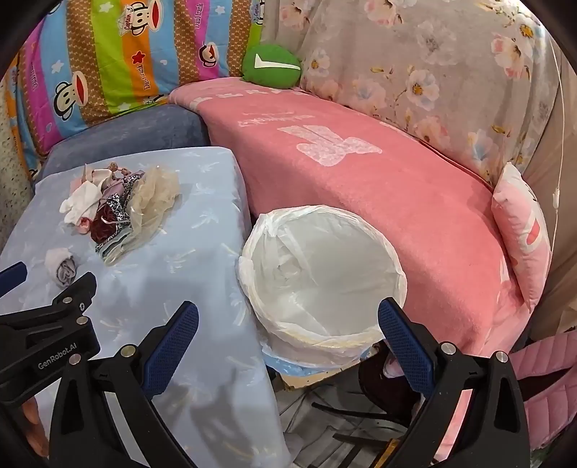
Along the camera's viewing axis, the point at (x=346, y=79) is 86.9 centimetres out.
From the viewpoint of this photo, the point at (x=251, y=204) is 62.9 centimetres away.
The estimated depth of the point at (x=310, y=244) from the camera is 44.0 centimetres.
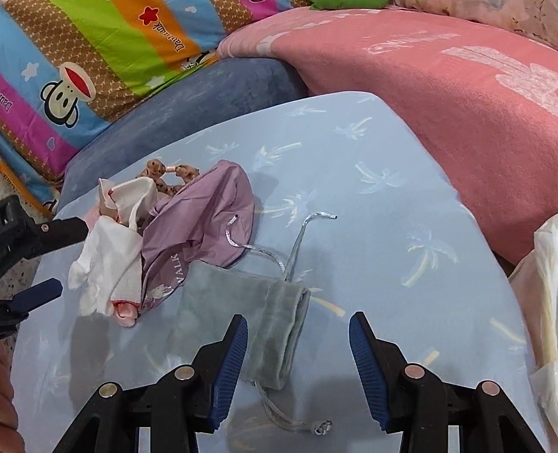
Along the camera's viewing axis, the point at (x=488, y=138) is 24.3 centimetres out.
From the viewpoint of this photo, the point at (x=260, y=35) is 66.5 centimetres away.
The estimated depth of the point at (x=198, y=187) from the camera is 18.9 centimetres.
